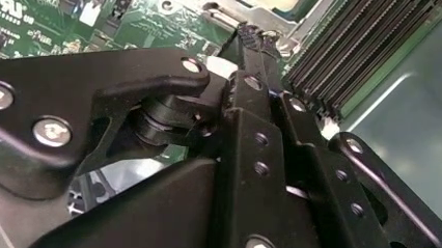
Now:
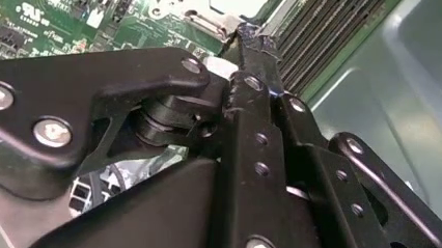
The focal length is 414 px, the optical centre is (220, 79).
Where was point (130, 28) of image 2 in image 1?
[134, 26]
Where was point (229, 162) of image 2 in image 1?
on the gripper
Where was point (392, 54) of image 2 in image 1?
out of view
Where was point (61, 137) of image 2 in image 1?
on the gripper
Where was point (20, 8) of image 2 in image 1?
out of view
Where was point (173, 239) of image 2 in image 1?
on the gripper
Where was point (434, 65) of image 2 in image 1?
out of view
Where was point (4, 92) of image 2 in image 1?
on the gripper
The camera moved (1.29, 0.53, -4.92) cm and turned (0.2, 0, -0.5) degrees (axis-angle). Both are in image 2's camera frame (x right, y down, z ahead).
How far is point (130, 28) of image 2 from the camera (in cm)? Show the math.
Match in image 1: (134, 26)
Lens distortion: small
Corrected for the turn = (134, 26) rotated by (-0.2, 0, 0.5) degrees = (134, 27)
Disparity in x = 134 - 130 = 4 px, too small to triangulate
Depth by eye ≈ 25.3 cm
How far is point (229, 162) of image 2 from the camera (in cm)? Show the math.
Match in image 1: it moves with the camera, so can't triangulate
Depth by eye ≈ 8.2 cm
